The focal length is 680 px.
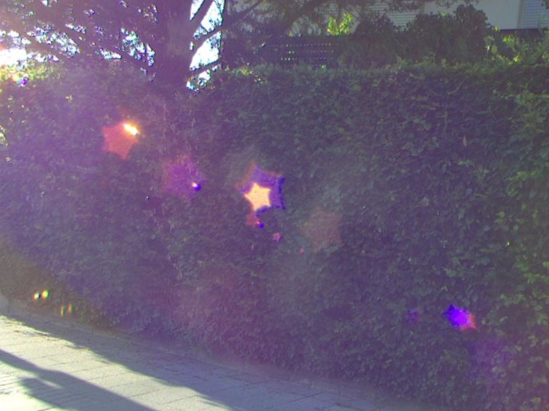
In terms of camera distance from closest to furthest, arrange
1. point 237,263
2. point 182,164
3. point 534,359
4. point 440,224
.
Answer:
point 534,359 < point 440,224 < point 237,263 < point 182,164

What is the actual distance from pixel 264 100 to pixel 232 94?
0.40 meters

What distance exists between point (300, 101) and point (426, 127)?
4.18 feet

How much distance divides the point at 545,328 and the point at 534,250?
1.90 ft

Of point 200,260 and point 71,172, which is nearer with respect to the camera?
point 200,260

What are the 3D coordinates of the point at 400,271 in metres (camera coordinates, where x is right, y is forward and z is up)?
(1.07, 5.71, -0.54)

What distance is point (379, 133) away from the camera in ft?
19.2

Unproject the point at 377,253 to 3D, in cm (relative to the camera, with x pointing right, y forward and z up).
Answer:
(88, 577, -39)

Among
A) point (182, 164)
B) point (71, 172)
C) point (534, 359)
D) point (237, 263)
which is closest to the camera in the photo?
point (534, 359)

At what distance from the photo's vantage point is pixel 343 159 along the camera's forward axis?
5990mm

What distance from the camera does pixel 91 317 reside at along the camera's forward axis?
7.86m

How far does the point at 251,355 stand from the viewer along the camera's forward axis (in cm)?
661

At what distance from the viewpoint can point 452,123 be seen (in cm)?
552

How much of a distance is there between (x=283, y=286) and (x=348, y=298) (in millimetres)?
638

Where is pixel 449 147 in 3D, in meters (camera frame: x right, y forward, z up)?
(1.41, 5.48, 0.45)

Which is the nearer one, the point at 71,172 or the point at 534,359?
the point at 534,359

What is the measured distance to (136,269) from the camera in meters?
7.54

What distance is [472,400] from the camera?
5369 mm

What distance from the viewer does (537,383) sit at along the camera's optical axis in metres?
4.99

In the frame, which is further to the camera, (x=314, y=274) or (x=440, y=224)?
(x=314, y=274)

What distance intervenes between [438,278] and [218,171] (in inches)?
95.3

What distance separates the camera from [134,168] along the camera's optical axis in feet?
24.4

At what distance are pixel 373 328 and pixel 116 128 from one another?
136 inches
